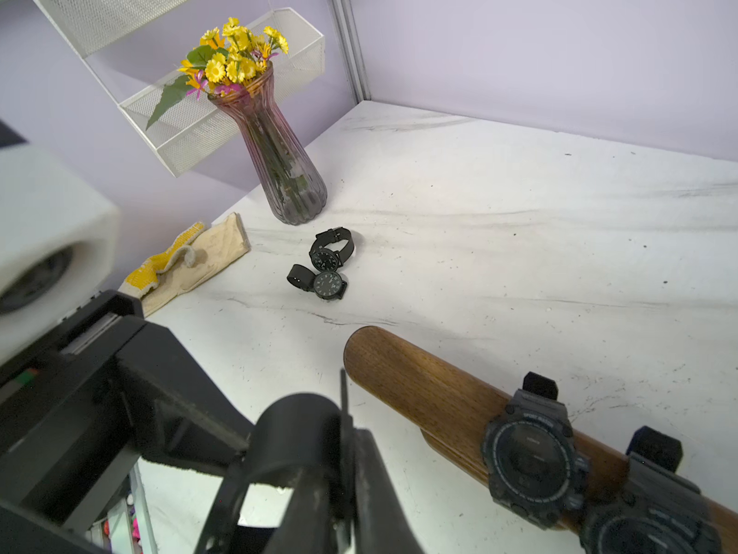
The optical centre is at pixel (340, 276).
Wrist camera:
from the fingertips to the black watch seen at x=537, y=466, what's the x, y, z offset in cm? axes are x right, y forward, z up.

(11.1, 8.0, -5.2)

